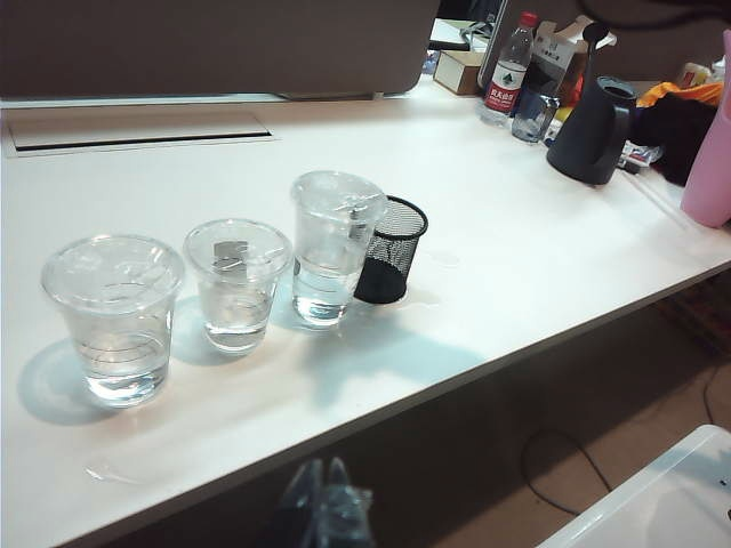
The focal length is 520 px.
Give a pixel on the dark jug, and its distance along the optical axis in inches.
x=594, y=131, 39.3 in

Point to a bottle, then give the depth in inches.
x=505, y=79, 45.7 in

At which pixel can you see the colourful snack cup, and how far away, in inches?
I can't see the colourful snack cup here.

